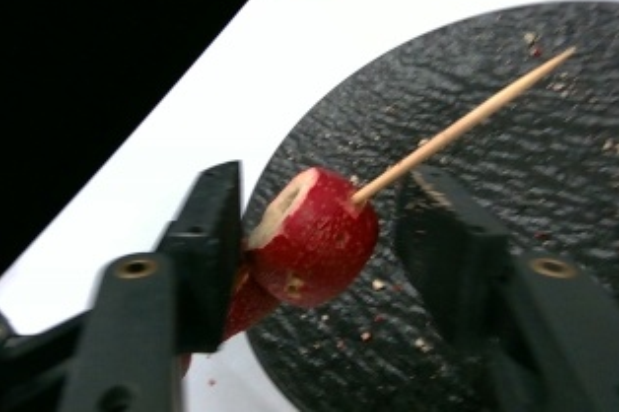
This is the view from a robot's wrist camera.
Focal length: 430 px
If you swept your gaze across the photo from one side edge to the other, which edge, right or left, should you start from to reach the black plate at (580, 164) as early as possible?
a: right
b: left
-> a
If this photo were printed mirror-reversed across a two-page spread, which page would the black plate at (580, 164) be on, right or left?
a: right
b: left
-> b
